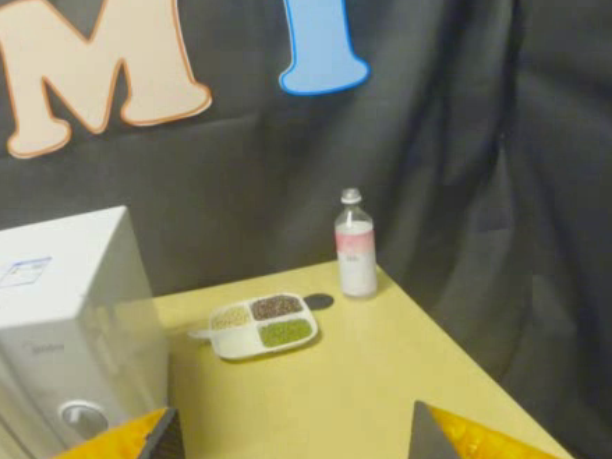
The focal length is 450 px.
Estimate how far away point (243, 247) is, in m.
0.804
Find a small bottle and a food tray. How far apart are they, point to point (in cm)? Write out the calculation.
Small bottle: at (354, 243), depth ≈ 66.3 cm
Food tray: at (262, 324), depth ≈ 65.2 cm
Offset in the image plane ≈ 19.4 cm
Depth offset = 66.3 − 65.2 = 1.1 cm
Total distance = √(offset in the image plane² + depth offset²) = √(19.4² + 1.1²) = 19.4 cm
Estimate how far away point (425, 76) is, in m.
0.721
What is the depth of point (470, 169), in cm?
82.1
